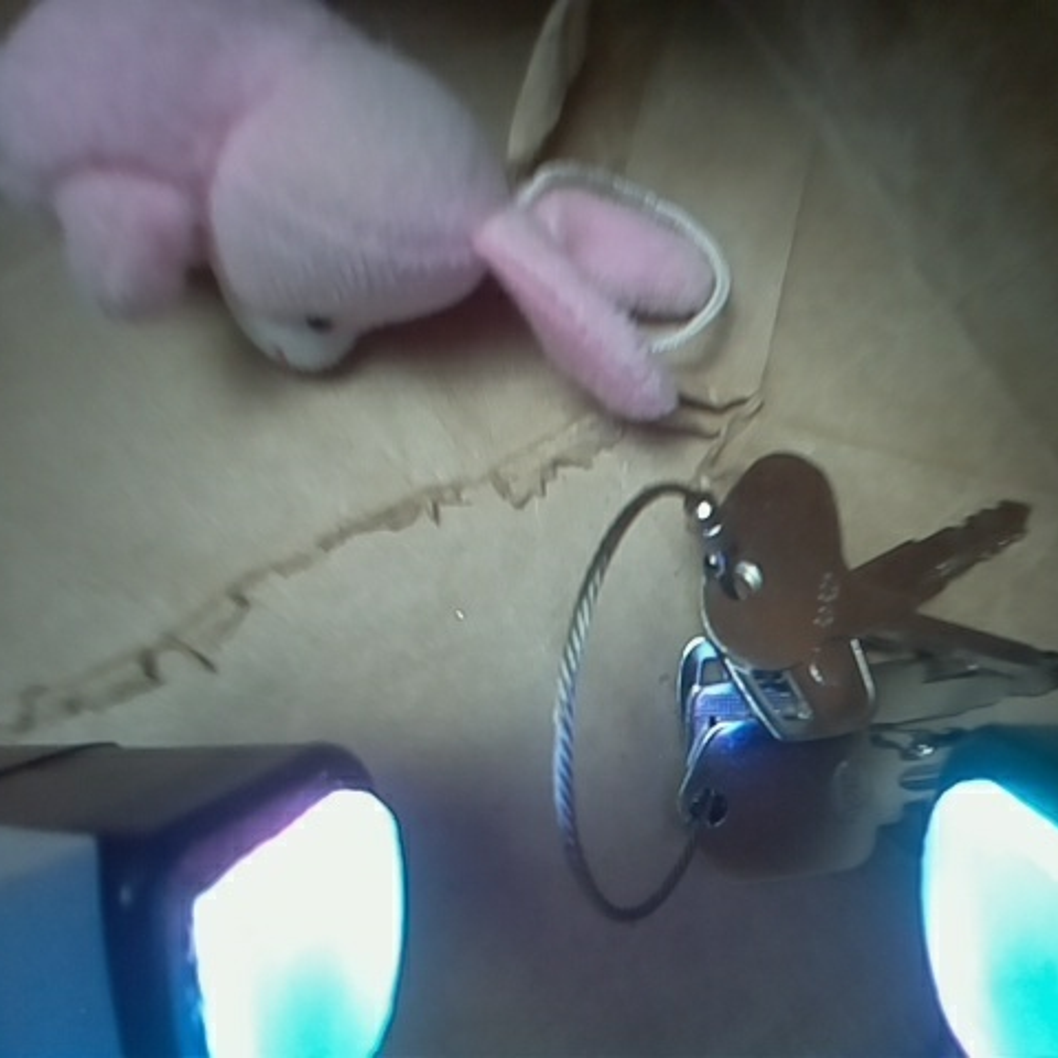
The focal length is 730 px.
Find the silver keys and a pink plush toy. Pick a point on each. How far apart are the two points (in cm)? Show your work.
Silver keys: at (818, 664), depth: about 10.1 cm
Pink plush toy: at (303, 186), depth: about 7.3 cm
Gap in the image plane: about 8.1 cm
Depth gap = 10.1 - 7.3 = 2.8 cm
Straight-line distance = sqrt(gap in the image plane^2 + depth gap^2) = sqrt(8.1^2 + 2.8^2) = 8.6 cm
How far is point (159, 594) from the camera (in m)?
0.094
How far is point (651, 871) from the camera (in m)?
0.097
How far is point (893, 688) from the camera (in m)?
0.103
